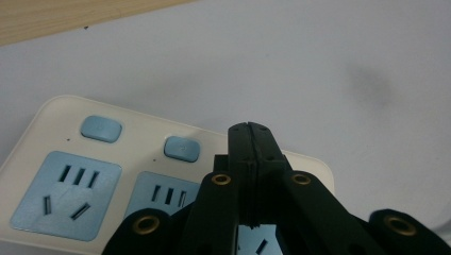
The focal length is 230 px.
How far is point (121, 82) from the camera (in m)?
0.166
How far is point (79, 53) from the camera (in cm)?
16.8
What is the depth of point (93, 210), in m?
0.102
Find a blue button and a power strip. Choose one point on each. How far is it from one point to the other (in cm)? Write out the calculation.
Blue button: pixel (100, 129), depth ~ 11.7 cm
Power strip: pixel (103, 162), depth ~ 11.2 cm
Gap across the image ~ 1.7 cm
Depth gap = 11.7 - 11.2 = 0.5 cm
Total distance = sqrt(gap across the image**2 + depth gap**2) = sqrt(1.7**2 + 0.5**2) = 1.8 cm
